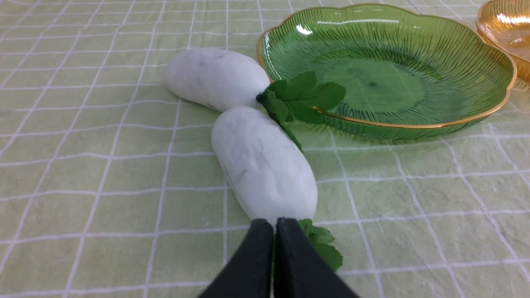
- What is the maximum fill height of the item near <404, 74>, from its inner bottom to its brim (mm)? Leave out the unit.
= 37
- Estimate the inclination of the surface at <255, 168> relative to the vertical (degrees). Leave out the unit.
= 62
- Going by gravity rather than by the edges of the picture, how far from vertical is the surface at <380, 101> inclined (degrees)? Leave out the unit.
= 89
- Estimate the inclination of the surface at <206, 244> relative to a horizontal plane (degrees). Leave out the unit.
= 0
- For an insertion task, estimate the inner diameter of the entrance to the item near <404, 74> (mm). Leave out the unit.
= 231
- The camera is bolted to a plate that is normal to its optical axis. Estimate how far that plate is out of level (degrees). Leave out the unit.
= 48
